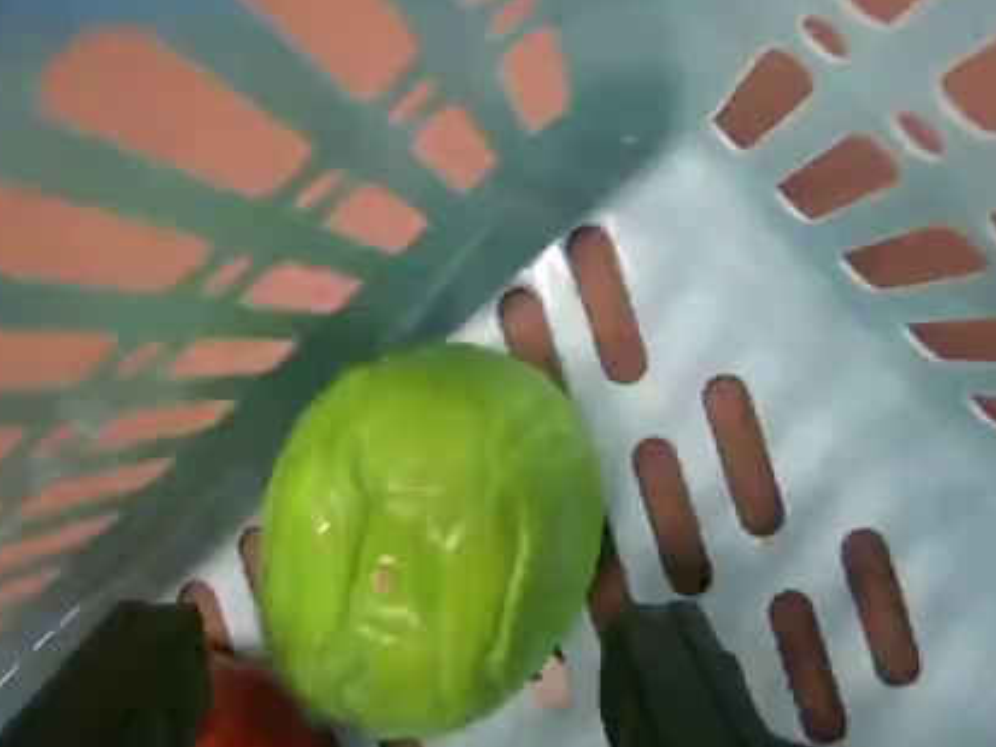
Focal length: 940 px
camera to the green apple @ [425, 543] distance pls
The green apple @ [425, 543] lies at roughly 16cm from the camera.
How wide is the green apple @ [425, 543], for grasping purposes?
The true width of the green apple @ [425, 543] is 7cm.
